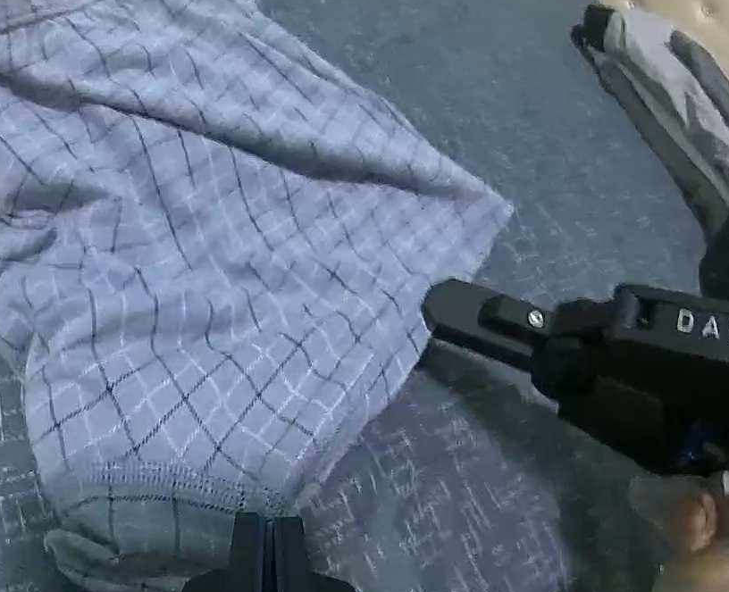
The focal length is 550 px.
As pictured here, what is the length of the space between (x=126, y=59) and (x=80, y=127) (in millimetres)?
34

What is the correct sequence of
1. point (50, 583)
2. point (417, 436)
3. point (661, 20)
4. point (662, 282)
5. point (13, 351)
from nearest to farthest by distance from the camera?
point (50, 583) → point (13, 351) → point (417, 436) → point (662, 282) → point (661, 20)

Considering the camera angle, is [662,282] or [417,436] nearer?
[417,436]

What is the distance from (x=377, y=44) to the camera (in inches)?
14.02

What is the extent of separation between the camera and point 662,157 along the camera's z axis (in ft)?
1.770

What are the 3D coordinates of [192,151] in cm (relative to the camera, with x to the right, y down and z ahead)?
(-6.0, -5.4, 19.0)

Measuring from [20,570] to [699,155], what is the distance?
2.075 feet

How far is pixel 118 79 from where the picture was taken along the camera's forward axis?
174 millimetres

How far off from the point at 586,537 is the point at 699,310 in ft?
0.404

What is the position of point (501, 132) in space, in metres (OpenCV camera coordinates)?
(0.101, -0.118, 0.378)

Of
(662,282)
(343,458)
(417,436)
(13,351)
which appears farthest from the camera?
(662,282)

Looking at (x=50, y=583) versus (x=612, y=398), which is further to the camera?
(x=612, y=398)

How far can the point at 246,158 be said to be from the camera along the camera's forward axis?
206mm

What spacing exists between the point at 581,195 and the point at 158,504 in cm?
36.9

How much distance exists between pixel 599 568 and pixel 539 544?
0.042 metres

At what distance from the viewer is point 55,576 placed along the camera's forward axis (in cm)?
11.7

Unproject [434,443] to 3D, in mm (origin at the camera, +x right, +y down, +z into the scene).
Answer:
(28, 55, 206)

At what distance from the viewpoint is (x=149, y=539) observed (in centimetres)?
11.8

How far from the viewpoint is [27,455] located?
0.130 meters

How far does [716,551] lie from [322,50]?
1.050 feet

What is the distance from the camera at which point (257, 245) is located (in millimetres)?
197

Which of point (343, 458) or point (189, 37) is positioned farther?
point (189, 37)

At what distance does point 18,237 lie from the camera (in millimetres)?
145
